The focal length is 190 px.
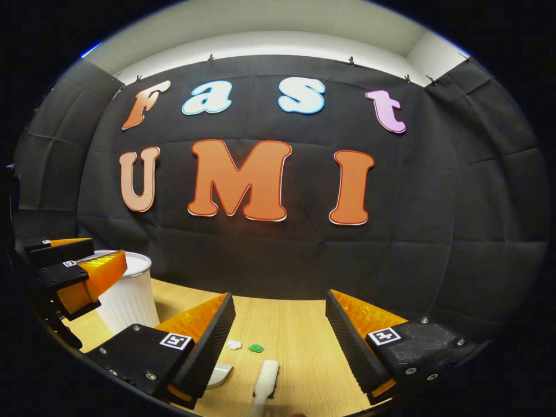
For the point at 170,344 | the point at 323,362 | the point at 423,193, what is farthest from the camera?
the point at 423,193

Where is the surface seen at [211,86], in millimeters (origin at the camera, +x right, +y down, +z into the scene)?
(-274, -618, 639)

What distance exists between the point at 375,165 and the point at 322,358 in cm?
70.2

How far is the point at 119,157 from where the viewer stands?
24.19 inches

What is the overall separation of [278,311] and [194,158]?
27.23 inches

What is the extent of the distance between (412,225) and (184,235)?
88.0 centimetres

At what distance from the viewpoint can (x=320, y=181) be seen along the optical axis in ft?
2.020

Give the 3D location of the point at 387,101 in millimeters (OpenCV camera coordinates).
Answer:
(497, -565, 626)

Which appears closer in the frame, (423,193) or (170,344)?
(170,344)

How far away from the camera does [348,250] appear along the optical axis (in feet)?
2.064

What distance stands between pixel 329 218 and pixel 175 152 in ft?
2.062

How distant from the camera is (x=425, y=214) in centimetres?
61.1

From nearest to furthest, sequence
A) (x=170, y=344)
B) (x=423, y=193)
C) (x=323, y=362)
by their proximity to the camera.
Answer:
(x=170, y=344)
(x=323, y=362)
(x=423, y=193)

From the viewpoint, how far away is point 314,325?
0.484 m

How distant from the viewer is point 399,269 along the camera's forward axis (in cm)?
62.2

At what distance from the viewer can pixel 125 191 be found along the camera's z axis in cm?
61.5

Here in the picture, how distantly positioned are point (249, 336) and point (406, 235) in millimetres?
680

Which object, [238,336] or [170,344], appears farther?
[238,336]

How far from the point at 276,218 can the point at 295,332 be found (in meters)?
0.415

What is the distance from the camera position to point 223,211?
63.6 cm

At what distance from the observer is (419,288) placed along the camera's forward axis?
0.617 metres

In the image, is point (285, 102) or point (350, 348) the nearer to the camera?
point (350, 348)

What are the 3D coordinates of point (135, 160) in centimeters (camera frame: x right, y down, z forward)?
(-59.4, -25.1, 62.2)
